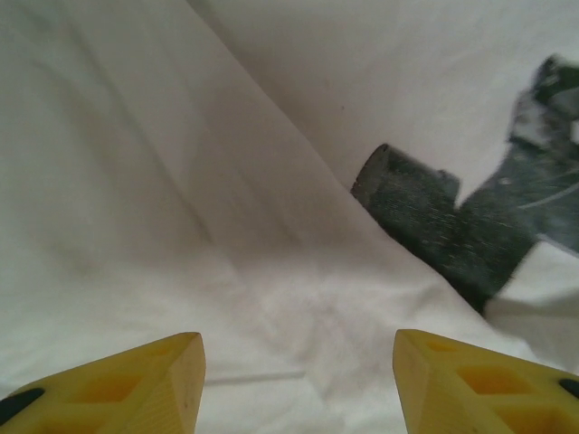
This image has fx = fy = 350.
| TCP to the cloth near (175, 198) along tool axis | 5.0cm |
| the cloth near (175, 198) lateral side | left |
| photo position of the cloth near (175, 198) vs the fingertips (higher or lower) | higher |
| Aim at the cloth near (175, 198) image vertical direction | up |
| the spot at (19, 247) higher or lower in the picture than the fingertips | higher |
